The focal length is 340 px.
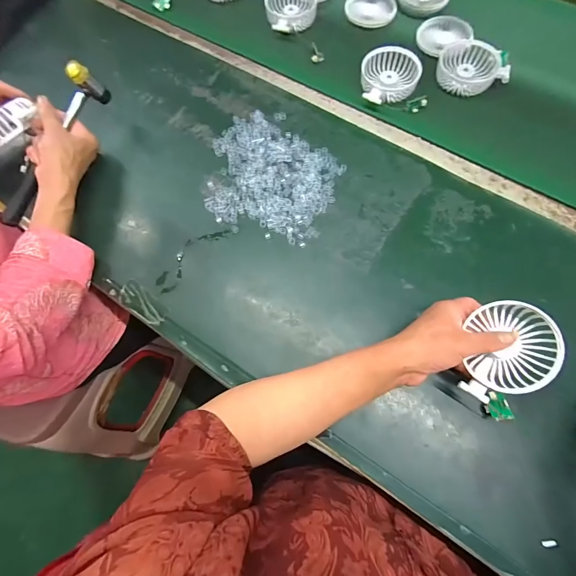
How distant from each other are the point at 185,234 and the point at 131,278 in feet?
0.309

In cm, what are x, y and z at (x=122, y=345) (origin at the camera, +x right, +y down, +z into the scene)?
(-33.3, 11.6, 67.4)

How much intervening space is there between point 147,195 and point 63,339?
0.253m

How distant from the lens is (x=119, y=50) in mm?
575

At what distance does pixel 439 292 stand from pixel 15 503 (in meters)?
1.325

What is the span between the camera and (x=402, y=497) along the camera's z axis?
361 mm

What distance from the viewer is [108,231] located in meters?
0.475

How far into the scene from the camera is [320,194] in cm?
47.3

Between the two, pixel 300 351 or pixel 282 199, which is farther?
pixel 282 199

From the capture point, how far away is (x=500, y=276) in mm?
422

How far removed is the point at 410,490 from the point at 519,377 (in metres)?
0.167

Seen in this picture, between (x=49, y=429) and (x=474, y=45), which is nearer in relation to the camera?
(x=474, y=45)

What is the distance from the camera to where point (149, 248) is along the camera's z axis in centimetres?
46.7

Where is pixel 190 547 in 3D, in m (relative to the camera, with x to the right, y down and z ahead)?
(-0.061, 0.163, 0.210)

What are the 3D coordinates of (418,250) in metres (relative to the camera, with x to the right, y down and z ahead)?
(0.174, -0.050, 0.446)

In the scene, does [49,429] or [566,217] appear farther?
[49,429]

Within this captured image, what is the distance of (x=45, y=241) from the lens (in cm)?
40.7

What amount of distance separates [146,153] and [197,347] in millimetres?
324

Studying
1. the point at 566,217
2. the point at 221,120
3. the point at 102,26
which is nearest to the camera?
the point at 566,217

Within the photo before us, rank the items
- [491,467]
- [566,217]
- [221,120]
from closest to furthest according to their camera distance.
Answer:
[491,467] < [566,217] < [221,120]

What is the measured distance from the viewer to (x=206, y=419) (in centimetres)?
33.3

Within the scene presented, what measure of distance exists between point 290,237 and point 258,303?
0.100 m

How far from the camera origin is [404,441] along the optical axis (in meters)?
0.381
